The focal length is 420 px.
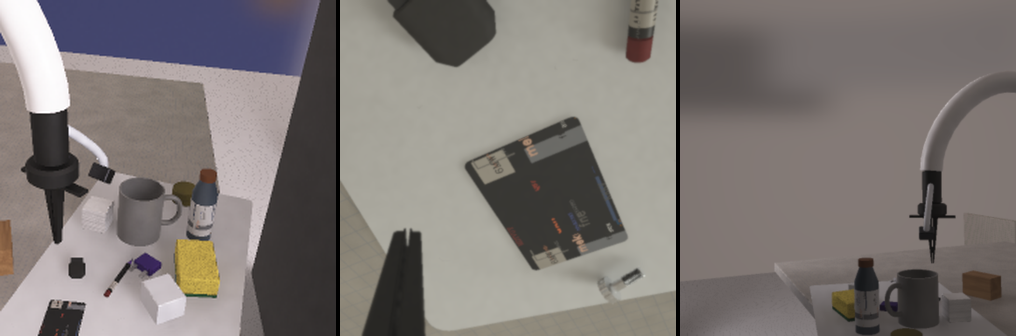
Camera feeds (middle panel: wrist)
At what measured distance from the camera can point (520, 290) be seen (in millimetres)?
251

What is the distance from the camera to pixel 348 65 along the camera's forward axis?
155 mm

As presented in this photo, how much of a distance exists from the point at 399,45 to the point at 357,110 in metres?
0.034

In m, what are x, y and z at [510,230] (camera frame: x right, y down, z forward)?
(0.001, 0.032, 0.218)

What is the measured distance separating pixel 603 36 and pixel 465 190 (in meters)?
0.089

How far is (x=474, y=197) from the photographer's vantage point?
0.203 metres

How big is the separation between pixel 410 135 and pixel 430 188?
31 millimetres

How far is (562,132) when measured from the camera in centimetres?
18.4

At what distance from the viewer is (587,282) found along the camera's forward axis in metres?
0.251

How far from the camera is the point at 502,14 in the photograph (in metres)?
0.151

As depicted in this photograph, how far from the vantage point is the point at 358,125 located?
171 mm

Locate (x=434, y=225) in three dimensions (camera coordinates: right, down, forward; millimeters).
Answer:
(-37, 29, 212)

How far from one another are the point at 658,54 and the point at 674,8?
0.017 meters

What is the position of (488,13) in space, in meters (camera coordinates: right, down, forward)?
(-0.006, -0.051, 0.140)

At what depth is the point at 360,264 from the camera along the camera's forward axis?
226 mm

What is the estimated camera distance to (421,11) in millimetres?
135

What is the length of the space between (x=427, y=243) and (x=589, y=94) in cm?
11.1
